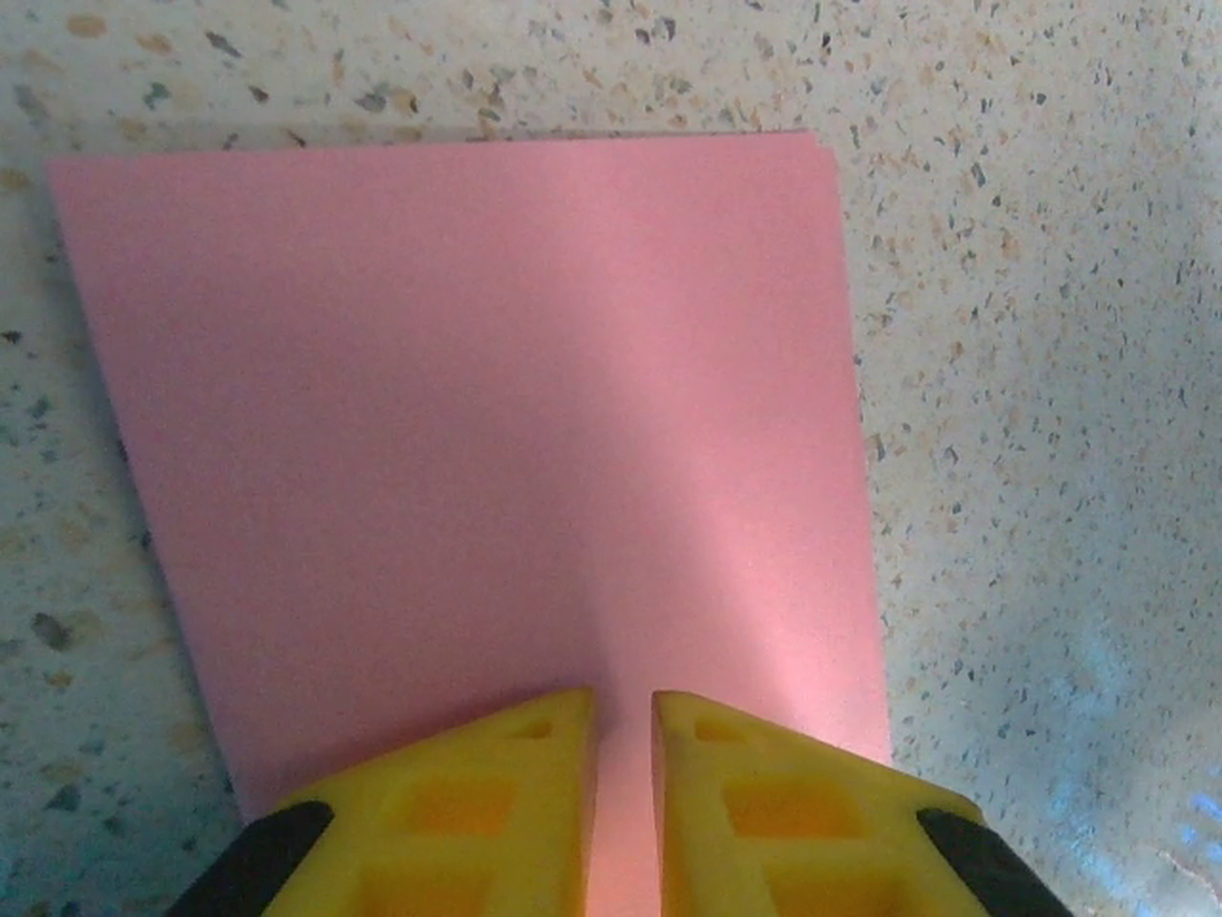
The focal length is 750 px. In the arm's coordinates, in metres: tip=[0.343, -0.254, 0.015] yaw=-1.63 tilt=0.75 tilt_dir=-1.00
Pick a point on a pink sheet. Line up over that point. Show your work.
Pink sheet: at (489, 419)
Where the gripper would land: (603, 720)
Gap right in the picture ≈ -0.016 m
Gap up in the picture ≈ 0.039 m
Picture right, in the arm's axes = (cos(yaw), sin(yaw)) = (cos(-1.63), sin(-1.63)) = (-0.059, -0.998)
Picture up, in the arm's axes = (-sin(yaw), cos(yaw)) = (0.998, -0.059)
Move = gap right × picture right + gap up × picture up = -0.016 × (-0.059, -0.998) + 0.039 × (0.998, -0.059) = (0.040, 0.014) m
Target = tip + move = (0.343, -0.254) + (0.040, 0.014) = (0.383, -0.240) m
Length of the move = √(0.040² + 0.014²) = 0.042 m
Lined up to begin with (within 0.02 m)? 0.042 ≥ 0.02, so no
